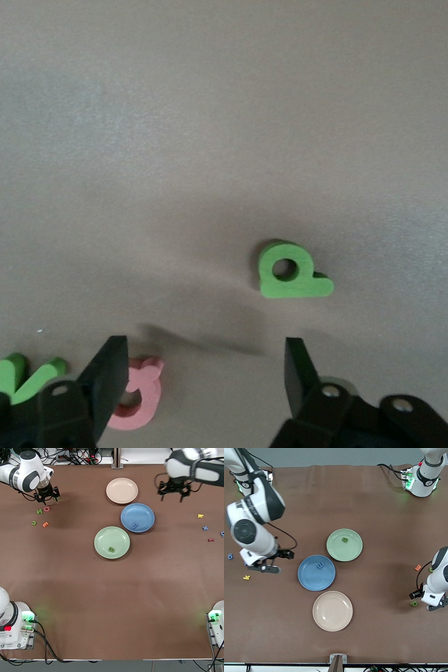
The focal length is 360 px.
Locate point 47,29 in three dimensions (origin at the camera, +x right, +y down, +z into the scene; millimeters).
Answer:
(-78, -86, 160)

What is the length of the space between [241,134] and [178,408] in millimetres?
135

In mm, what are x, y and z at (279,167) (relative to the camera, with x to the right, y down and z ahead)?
(25, -25, 163)

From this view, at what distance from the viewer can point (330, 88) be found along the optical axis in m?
0.159

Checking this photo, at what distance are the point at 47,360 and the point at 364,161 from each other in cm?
17.8

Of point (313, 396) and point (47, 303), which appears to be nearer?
point (313, 396)

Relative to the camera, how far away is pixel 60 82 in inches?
6.38

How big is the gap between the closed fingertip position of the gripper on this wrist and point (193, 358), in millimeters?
12

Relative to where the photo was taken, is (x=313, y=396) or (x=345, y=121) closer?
(x=313, y=396)

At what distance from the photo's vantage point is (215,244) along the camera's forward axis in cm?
16.8

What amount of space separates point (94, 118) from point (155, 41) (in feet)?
0.141

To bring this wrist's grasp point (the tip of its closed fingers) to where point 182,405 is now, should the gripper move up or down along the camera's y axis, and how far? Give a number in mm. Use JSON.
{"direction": "down", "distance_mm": 25}

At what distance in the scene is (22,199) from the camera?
168 millimetres

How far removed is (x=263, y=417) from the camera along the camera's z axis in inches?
6.92

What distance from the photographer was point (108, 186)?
0.546 feet

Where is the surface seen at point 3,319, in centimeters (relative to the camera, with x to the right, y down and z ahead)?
(-10.7, 4.7, 17.5)

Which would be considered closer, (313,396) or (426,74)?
(313,396)

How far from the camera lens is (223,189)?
16.5cm

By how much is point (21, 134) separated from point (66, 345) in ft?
0.334

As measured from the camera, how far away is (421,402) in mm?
103

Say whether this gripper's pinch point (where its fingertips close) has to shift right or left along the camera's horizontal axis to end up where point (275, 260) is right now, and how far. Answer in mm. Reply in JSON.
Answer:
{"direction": "right", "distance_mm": 32}

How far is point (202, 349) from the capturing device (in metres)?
0.173

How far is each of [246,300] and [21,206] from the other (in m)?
0.115

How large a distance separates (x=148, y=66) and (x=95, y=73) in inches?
0.95

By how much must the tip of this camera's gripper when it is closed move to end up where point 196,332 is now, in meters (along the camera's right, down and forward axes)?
(-0.005, -0.012, 0.009)
